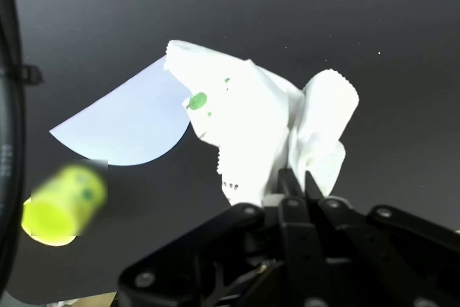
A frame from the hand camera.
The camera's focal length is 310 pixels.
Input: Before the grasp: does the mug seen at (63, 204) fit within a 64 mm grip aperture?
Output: No
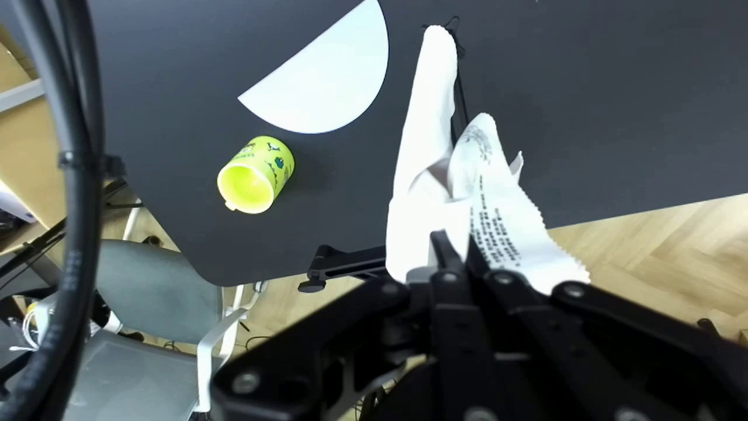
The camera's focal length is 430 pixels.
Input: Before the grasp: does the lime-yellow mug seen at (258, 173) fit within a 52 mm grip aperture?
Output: No
